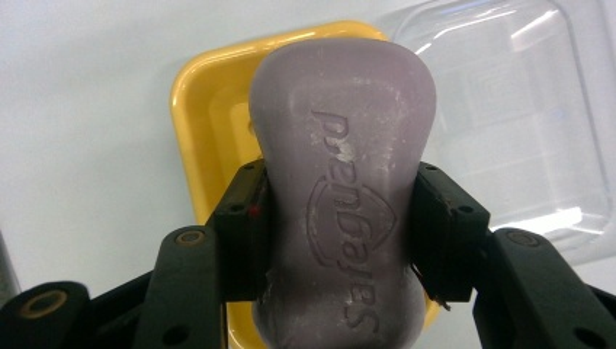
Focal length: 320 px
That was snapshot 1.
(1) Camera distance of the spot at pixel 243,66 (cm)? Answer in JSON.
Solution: {"answer_cm": 13}
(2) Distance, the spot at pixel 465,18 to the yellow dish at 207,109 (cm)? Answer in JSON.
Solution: {"answer_cm": 13}
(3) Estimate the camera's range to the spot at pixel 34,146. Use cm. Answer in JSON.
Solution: {"answer_cm": 16}
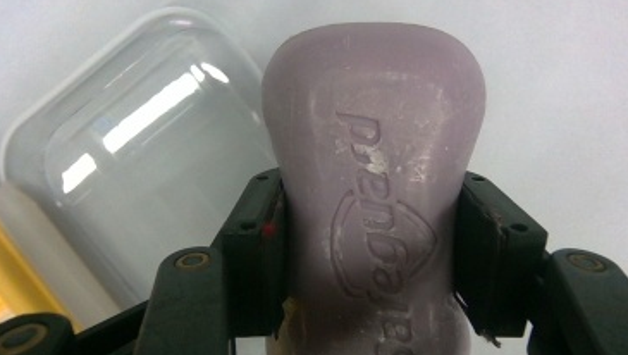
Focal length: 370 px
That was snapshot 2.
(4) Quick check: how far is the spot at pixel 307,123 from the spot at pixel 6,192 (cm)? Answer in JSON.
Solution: {"answer_cm": 13}
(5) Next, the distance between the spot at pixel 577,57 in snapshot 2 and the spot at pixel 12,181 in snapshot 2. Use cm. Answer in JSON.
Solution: {"answer_cm": 23}
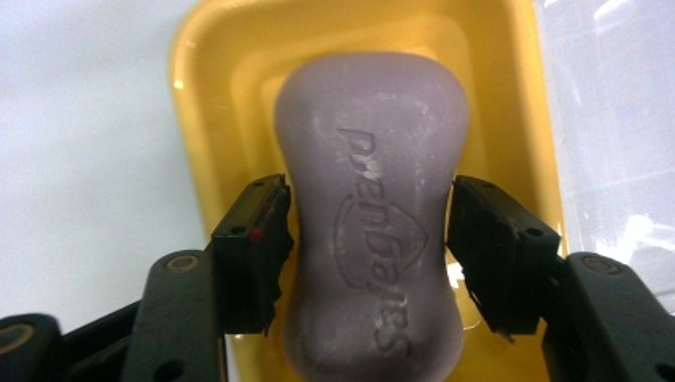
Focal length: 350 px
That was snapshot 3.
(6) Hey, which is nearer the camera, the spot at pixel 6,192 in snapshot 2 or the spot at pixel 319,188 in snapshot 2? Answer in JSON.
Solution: {"answer": "spot at pixel 319,188 in snapshot 2"}
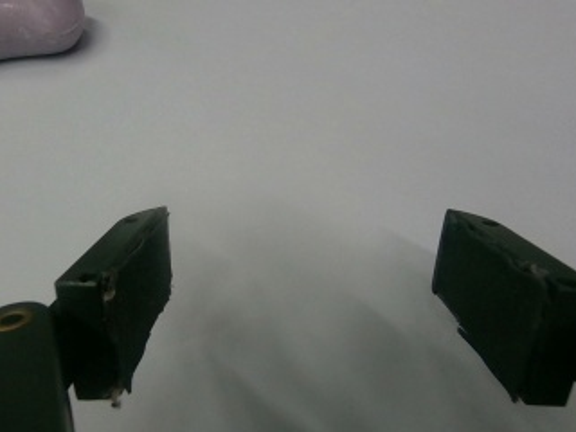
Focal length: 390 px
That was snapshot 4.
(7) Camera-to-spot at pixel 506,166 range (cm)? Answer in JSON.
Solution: {"answer_cm": 17}
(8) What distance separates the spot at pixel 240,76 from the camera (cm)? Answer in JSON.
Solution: {"answer_cm": 20}
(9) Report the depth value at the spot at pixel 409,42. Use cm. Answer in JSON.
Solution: {"answer_cm": 23}
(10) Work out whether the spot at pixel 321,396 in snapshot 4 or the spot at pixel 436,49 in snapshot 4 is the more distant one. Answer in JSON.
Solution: {"answer": "spot at pixel 436,49 in snapshot 4"}
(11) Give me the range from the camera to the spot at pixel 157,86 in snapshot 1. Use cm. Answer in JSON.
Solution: {"answer_cm": 16}
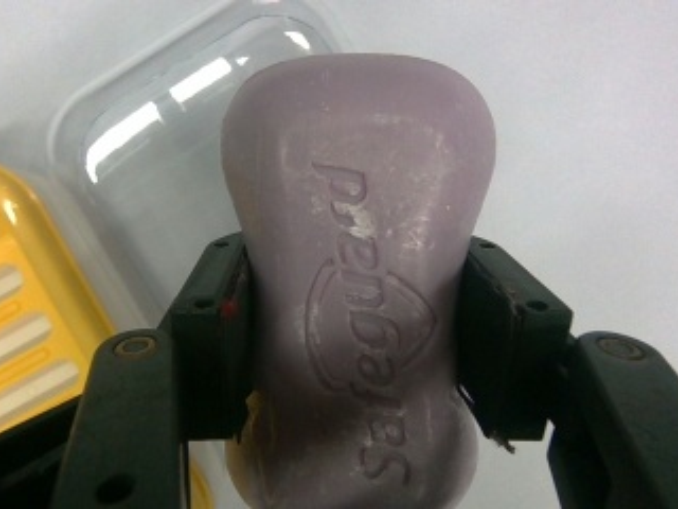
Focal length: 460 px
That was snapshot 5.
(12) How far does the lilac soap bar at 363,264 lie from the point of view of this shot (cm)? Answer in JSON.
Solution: {"answer_cm": 8}
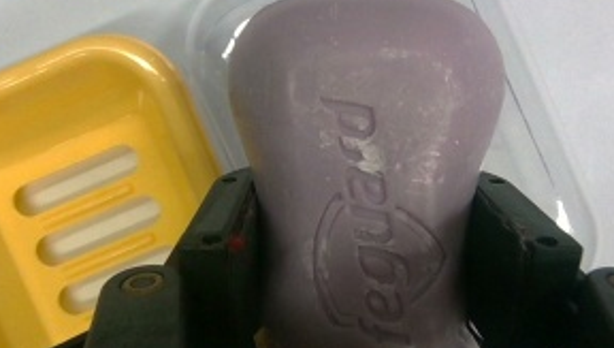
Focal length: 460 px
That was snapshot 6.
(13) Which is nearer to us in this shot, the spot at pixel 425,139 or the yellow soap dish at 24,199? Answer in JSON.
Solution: {"answer": "spot at pixel 425,139"}
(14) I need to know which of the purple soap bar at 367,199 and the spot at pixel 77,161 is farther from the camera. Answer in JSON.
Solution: {"answer": "spot at pixel 77,161"}
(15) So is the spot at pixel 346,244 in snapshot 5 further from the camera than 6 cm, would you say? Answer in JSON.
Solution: {"answer": true}
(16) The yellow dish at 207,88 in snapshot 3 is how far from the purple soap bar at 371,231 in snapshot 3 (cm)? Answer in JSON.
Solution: {"answer_cm": 6}
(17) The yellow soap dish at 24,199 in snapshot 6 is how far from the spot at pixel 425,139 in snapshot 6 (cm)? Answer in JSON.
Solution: {"answer_cm": 13}
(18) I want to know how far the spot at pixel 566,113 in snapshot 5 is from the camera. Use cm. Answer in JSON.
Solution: {"answer_cm": 16}
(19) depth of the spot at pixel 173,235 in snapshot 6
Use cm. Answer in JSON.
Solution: {"answer_cm": 15}
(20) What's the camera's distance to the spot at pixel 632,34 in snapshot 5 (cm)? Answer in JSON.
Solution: {"answer_cm": 16}
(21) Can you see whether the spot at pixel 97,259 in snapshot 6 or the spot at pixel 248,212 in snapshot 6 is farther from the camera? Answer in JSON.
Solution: {"answer": "spot at pixel 97,259 in snapshot 6"}
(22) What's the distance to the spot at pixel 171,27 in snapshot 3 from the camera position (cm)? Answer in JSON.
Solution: {"answer_cm": 12}
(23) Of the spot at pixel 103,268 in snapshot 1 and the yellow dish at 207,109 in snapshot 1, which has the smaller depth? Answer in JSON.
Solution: {"answer": "yellow dish at 207,109 in snapshot 1"}
